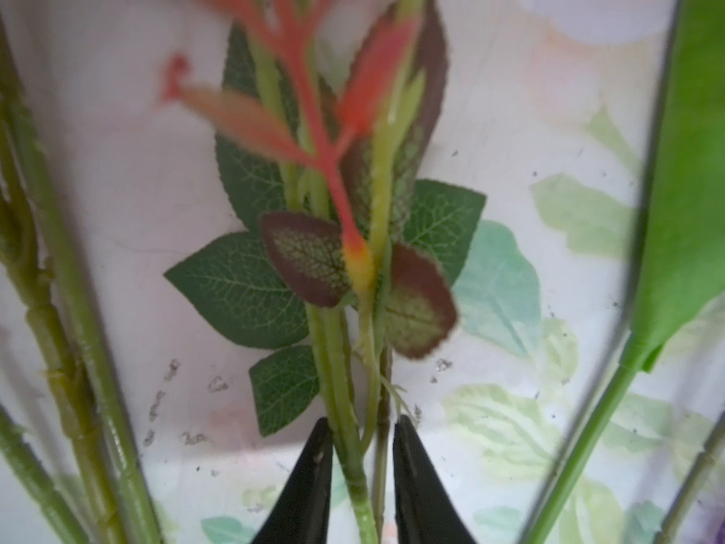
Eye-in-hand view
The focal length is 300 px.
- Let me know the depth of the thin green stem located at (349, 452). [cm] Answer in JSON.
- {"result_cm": 9.4}
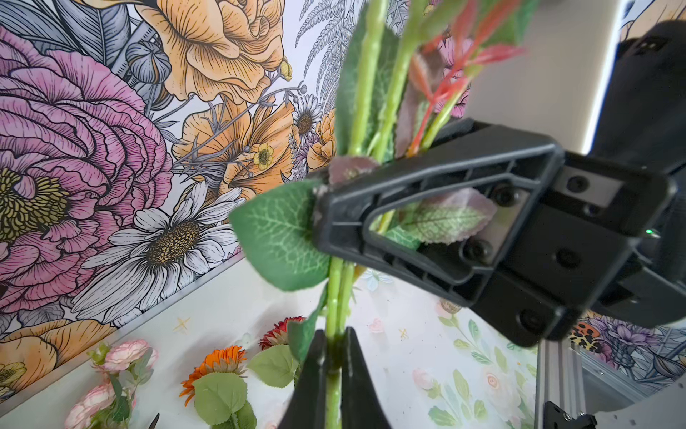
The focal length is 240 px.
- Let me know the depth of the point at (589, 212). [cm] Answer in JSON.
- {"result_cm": 8.0}
